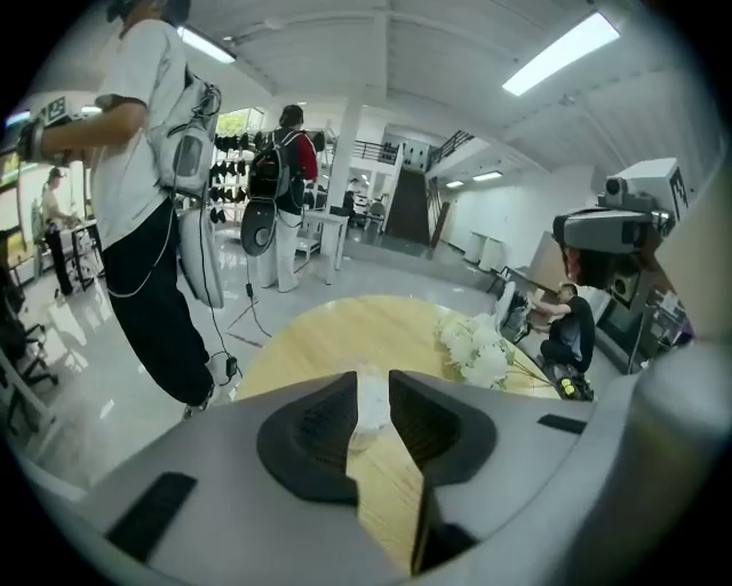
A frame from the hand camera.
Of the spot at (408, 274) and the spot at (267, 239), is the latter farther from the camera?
No.
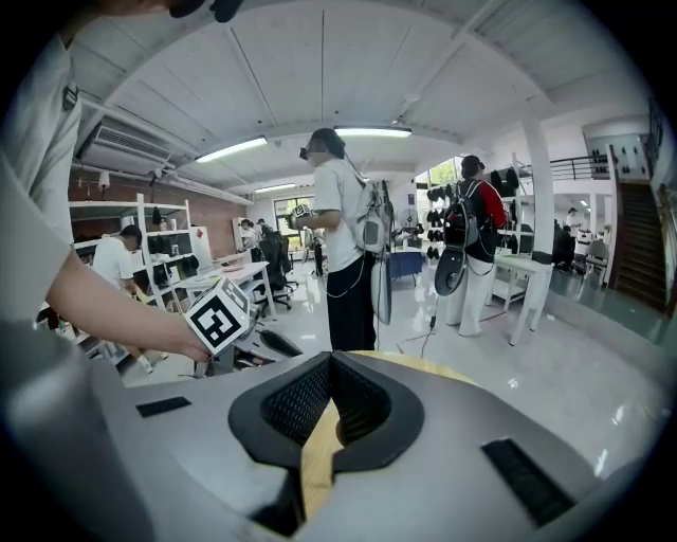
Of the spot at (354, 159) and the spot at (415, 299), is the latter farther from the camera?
No.
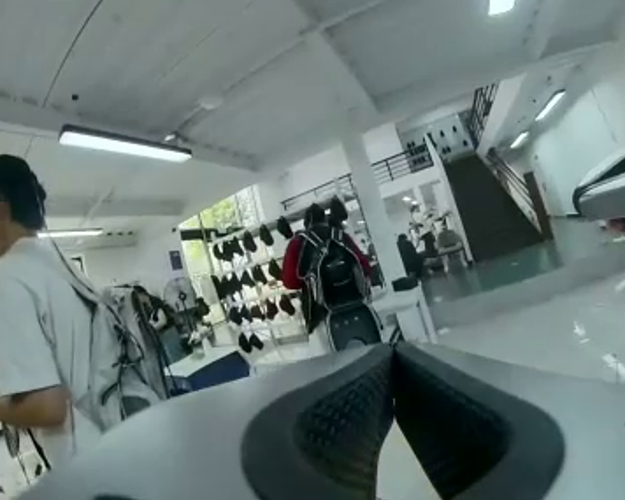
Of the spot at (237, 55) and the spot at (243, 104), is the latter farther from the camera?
Yes.
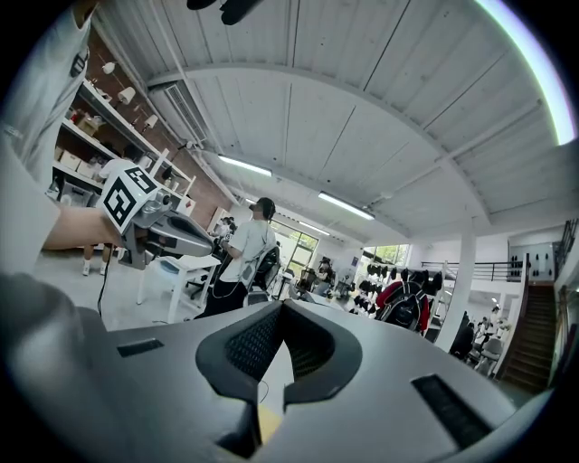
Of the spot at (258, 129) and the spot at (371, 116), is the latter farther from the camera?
No.
